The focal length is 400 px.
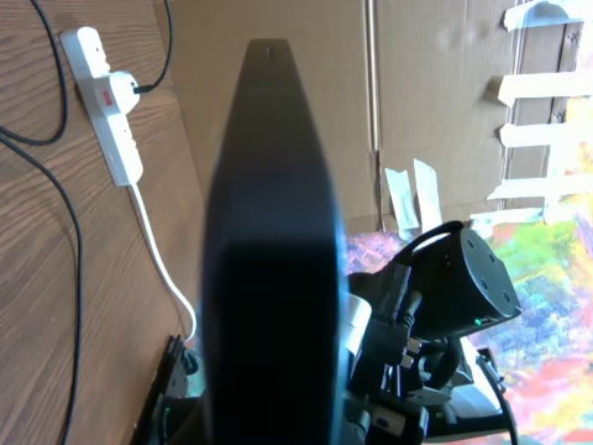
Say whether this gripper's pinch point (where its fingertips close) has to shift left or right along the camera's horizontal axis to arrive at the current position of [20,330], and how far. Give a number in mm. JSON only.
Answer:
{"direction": "left", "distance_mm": 245}

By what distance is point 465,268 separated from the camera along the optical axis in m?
0.23

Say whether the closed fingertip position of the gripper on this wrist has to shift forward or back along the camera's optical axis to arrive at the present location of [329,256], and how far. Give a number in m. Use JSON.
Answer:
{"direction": "back", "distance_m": 0.044}

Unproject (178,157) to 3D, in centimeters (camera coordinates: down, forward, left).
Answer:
(-13.9, 85.2, 25.5)

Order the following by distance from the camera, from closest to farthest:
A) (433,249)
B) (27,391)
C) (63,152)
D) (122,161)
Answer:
(433,249) < (27,391) < (63,152) < (122,161)

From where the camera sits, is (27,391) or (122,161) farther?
(122,161)

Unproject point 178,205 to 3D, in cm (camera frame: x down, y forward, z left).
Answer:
(-3.4, 81.5, 24.4)

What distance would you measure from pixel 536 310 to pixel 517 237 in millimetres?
273

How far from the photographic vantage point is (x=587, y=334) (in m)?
1.24

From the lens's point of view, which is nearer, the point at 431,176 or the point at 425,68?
the point at 425,68

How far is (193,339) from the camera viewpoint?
0.80 m

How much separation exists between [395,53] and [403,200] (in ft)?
1.15

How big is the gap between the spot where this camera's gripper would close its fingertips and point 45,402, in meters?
0.39

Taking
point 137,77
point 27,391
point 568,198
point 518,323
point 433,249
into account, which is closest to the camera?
point 433,249

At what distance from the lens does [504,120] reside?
936 mm

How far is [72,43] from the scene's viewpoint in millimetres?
465

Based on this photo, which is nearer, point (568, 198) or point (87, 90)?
point (87, 90)

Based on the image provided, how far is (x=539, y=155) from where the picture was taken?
0.98 meters

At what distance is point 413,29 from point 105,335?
2.637 feet

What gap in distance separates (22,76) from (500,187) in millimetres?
1001

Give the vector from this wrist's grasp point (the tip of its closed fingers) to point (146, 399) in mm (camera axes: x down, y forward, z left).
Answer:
(226, 478, 214)

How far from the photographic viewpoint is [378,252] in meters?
1.10

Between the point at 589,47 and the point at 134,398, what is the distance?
3.563 feet

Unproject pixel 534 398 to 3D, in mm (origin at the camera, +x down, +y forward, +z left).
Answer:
(590, 1374, -794)

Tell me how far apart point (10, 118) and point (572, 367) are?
1581 mm

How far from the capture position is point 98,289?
48.5cm

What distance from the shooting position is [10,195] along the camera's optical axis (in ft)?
1.17
